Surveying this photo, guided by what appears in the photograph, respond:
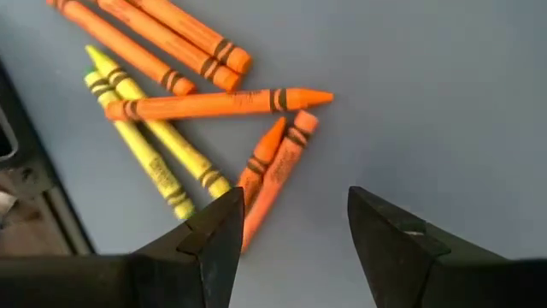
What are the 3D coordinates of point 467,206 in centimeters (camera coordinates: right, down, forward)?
(7.4, 2.0, 10.5)

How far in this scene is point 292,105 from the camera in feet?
0.35

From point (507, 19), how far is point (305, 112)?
0.07 metres

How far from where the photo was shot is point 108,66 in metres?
0.12

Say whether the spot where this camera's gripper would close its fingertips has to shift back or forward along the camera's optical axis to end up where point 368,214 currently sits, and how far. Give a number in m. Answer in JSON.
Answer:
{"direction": "back", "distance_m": 0.019}

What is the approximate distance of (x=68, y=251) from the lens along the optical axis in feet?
0.50

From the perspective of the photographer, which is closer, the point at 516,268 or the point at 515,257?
the point at 516,268

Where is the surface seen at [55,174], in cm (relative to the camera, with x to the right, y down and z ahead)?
(-11.6, 1.1, 14.7)

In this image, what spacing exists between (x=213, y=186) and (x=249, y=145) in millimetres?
24

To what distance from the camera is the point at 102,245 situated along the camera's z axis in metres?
0.15

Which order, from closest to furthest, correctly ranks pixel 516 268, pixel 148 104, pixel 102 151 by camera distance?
1. pixel 516 268
2. pixel 148 104
3. pixel 102 151

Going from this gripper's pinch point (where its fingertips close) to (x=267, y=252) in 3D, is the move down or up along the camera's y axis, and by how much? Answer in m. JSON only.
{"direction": "down", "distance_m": 0.027}

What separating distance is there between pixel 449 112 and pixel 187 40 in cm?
10.6

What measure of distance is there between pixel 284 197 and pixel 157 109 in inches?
2.55

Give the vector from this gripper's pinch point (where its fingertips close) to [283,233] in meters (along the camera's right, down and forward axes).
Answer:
(-0.006, 0.017, 0.015)

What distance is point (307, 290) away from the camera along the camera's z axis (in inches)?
5.01

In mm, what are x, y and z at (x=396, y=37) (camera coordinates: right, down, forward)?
(45, -42, 99)

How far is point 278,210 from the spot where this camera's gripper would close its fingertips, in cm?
1.7

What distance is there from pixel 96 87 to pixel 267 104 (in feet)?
0.27

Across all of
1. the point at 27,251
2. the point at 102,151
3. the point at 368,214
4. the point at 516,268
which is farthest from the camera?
the point at 27,251

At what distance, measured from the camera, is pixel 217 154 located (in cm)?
12.4

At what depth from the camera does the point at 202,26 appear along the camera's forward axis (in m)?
0.11

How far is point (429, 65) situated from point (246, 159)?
0.08 m

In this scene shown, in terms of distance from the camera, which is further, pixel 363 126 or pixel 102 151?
pixel 102 151

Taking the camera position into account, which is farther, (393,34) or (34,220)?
(34,220)

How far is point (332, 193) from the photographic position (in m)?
0.12

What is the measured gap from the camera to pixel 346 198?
115mm
